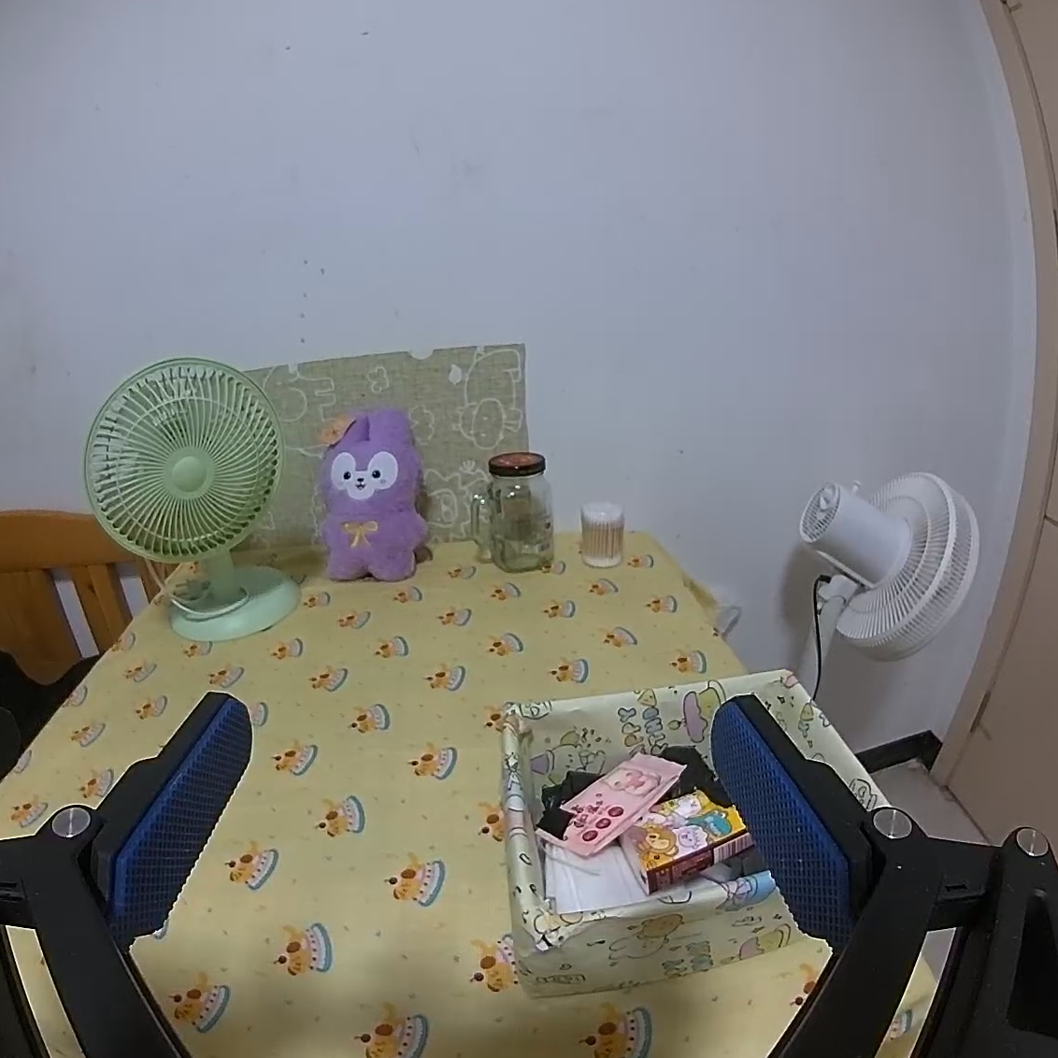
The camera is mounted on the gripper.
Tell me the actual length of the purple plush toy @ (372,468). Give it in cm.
22.2
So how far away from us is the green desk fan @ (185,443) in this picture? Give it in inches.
19.8
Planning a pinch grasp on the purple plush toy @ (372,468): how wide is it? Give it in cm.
11.9
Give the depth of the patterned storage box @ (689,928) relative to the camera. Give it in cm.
20.5
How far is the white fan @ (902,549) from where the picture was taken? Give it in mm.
647
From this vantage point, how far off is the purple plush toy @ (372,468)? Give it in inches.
28.3
